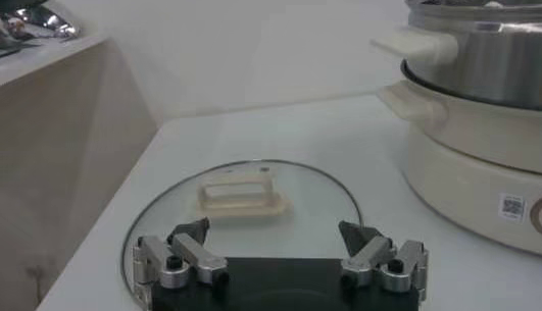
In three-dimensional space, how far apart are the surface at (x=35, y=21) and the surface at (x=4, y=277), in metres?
I'd say 0.85 metres.
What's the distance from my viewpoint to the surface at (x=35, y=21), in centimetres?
Estimated at 58 centimetres.
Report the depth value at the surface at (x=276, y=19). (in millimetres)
Somewhere near 644 millimetres.
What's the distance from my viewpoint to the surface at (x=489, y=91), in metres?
Around 0.27 metres.
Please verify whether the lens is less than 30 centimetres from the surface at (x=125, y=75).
No.
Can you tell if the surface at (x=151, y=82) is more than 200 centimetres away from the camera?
No.
